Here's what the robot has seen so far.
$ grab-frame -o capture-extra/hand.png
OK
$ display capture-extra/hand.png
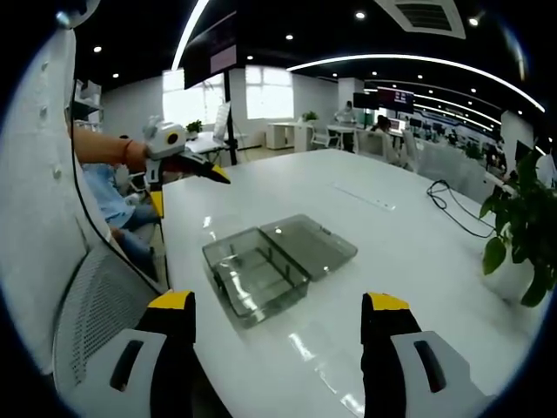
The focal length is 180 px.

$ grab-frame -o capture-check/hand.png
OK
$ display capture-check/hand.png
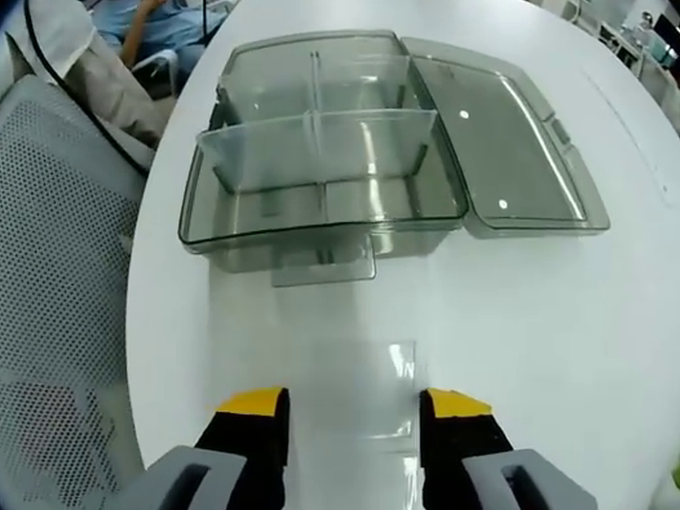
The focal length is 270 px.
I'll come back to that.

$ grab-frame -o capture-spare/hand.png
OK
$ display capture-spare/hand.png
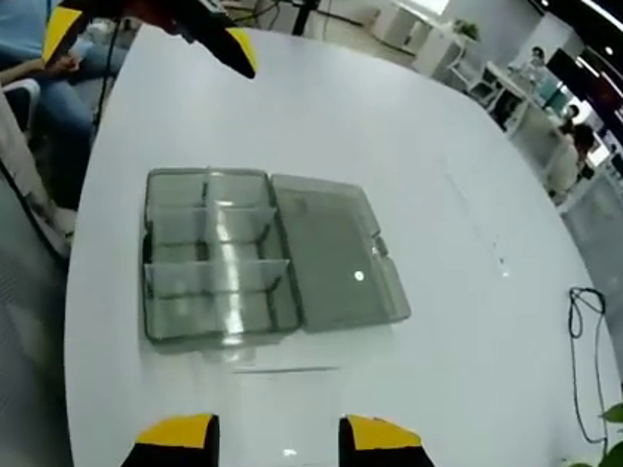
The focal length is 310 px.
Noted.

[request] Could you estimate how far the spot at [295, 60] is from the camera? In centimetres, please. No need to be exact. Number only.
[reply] 63
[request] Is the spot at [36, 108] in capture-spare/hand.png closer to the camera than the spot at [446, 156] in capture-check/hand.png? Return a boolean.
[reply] False
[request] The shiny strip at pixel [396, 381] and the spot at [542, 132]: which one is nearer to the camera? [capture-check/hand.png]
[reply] shiny strip at pixel [396, 381]
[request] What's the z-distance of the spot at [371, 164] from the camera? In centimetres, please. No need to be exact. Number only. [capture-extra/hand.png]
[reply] 95
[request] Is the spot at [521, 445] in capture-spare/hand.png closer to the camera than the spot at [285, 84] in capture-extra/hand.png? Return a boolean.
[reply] True
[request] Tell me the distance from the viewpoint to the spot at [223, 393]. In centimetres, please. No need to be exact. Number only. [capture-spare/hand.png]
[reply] 22
